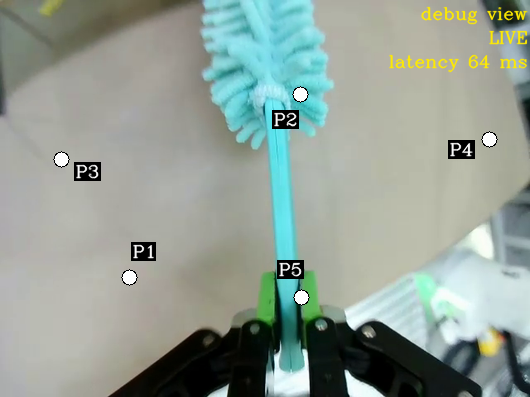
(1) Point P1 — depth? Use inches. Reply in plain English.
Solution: Point P1 sits about 11.8 in away.
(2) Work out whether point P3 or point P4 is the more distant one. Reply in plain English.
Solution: Probably point P4.
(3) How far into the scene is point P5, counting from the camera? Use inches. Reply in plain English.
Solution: 4.8 in.
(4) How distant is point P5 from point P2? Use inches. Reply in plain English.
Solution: That's roughly 4.1 in.
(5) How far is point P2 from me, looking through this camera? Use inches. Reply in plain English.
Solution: I'd say 6.1 in.
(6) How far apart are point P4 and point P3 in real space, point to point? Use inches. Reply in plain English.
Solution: I'd say 24.0 in.
